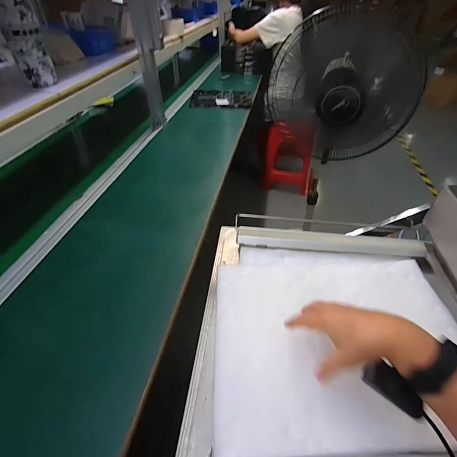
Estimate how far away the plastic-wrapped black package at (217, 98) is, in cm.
129.2
